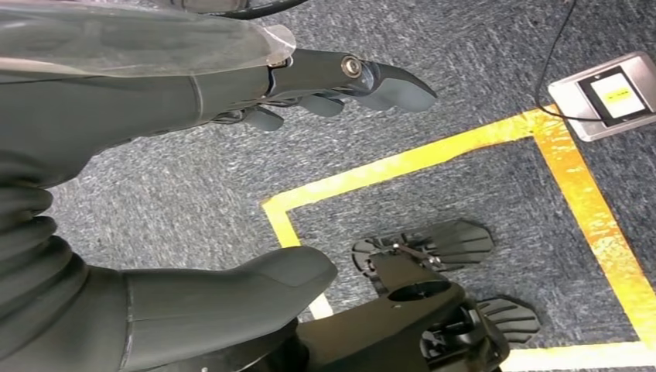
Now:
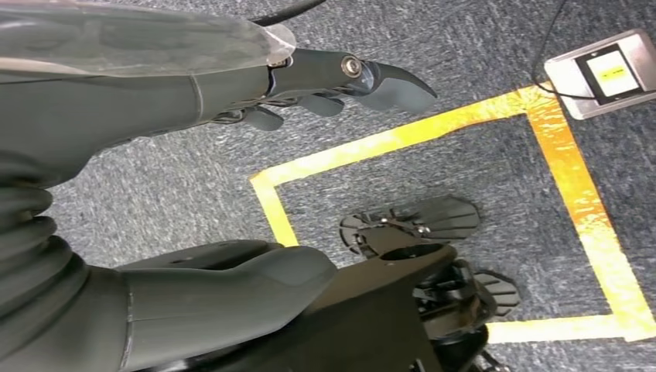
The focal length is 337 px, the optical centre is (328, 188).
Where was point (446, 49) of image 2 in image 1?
[449, 74]
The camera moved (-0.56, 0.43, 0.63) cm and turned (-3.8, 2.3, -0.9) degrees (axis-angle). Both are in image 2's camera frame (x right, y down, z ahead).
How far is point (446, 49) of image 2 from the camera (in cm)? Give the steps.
Same point in image 1: (449, 74)
Lens distortion: small
With the camera's turn undone = (449, 74) rotated by (3.8, -2.3, 0.9) degrees = (439, 52)
Disparity in x = 439 − 446 = -7 px, too small to triangulate
Estimated depth ≈ 44.7 cm
